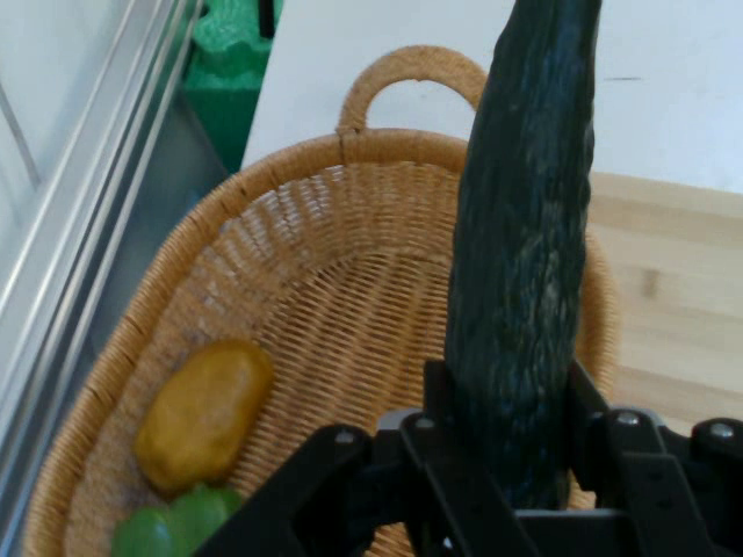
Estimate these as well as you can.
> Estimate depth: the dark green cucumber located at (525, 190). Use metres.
0.152
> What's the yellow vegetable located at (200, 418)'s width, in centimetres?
5.2
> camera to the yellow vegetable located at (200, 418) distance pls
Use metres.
0.379
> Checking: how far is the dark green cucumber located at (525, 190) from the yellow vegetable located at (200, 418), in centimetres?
27.7
